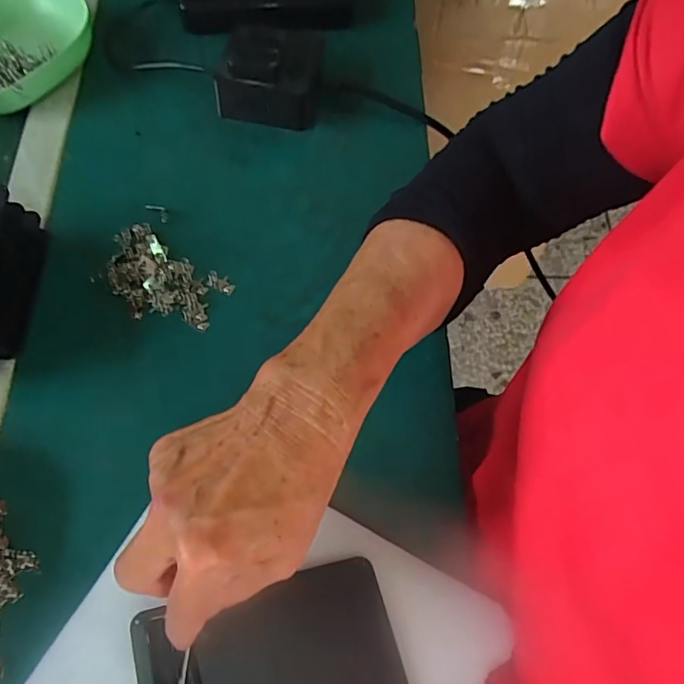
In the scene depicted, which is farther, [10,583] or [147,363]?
[147,363]

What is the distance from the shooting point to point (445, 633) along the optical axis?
0.268 meters

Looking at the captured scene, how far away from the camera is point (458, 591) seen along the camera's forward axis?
28.0 cm

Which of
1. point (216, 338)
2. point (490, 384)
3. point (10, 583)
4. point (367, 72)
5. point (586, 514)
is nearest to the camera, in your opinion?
point (586, 514)

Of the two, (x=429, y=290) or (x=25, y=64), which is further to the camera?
(x=25, y=64)

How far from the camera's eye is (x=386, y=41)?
0.516 meters

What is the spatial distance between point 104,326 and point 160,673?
23.0 cm

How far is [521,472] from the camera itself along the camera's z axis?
10.80 inches

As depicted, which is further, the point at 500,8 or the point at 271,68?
the point at 500,8

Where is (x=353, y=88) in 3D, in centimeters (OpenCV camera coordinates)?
(0.4, -20.5, 47.4)

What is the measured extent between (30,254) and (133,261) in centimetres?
7.1

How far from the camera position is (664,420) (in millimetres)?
213

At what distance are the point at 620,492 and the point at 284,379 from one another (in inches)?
5.79

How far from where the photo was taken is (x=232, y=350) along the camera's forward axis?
0.350 m

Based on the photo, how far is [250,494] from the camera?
0.639 ft

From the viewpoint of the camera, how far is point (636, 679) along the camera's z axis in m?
0.204

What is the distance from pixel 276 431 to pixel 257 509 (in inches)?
1.36

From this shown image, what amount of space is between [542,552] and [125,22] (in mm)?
556

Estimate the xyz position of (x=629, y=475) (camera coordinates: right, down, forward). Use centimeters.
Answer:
(11.4, 5.6, 21.7)

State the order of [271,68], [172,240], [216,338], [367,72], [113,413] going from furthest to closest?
[367,72] → [271,68] → [172,240] → [216,338] → [113,413]

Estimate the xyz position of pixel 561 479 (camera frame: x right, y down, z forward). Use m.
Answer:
(0.100, 0.066, 0.246)

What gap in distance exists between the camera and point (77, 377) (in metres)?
0.324

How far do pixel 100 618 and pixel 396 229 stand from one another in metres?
0.264
